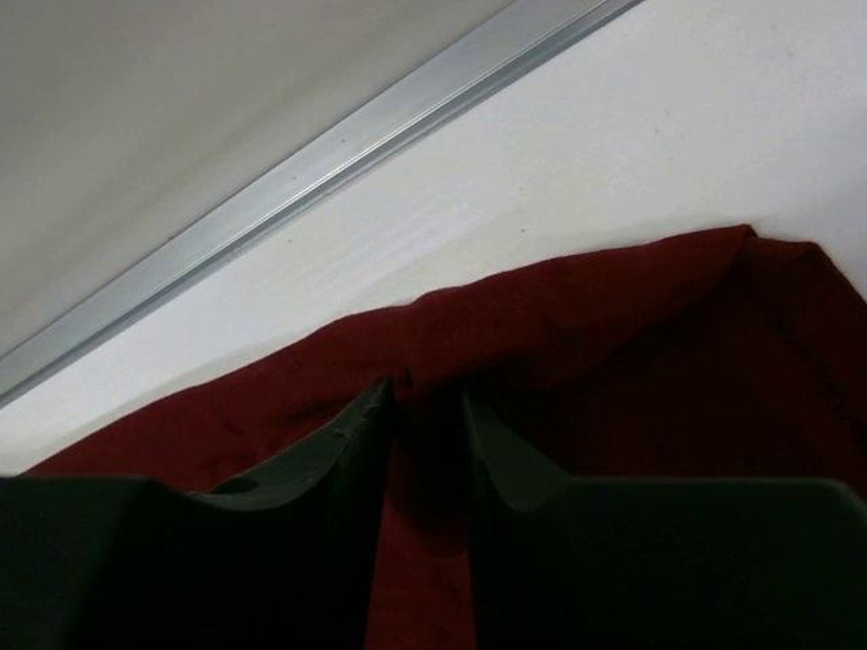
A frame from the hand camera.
Suppose I mirror this picture across its vertical axis. Would the cloth at (699, 352) then appear on the left or right?
=> left
Turned upside down by a half turn, would the image show the cloth at (699, 352) in its right half?
=> no
